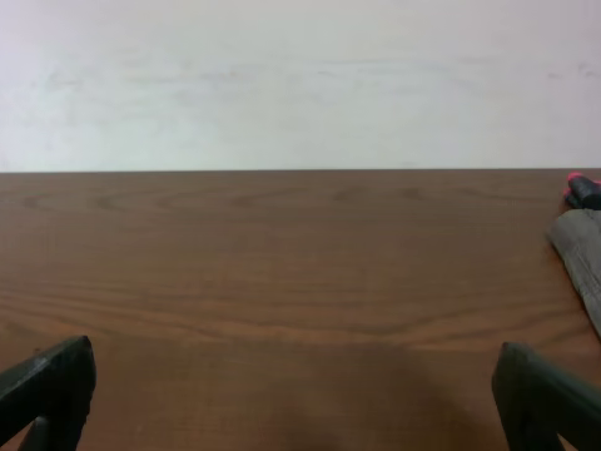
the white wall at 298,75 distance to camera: 534 millimeters.
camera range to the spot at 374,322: 342 millimeters.
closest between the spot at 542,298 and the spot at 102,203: The spot at 542,298.
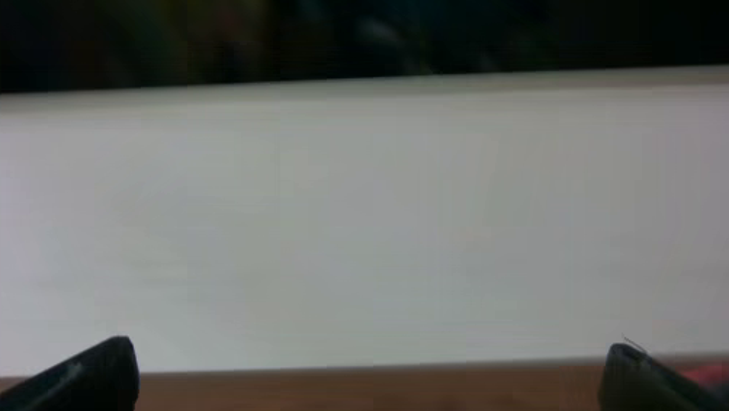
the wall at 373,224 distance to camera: 563 millimeters.
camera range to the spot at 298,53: 548 millimeters.
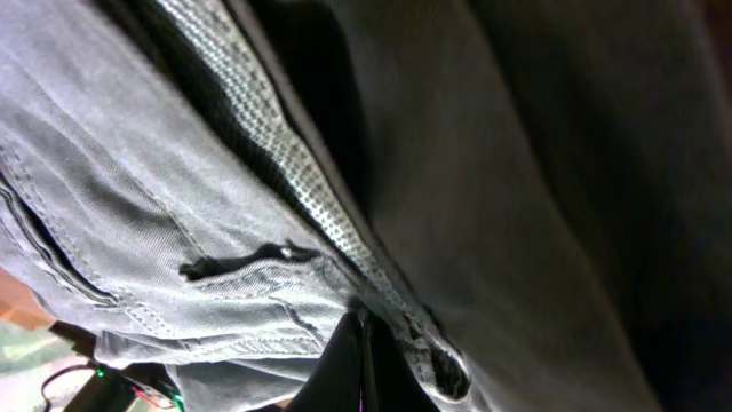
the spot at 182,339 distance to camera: 141 millimeters.
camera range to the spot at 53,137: 90 millimeters.
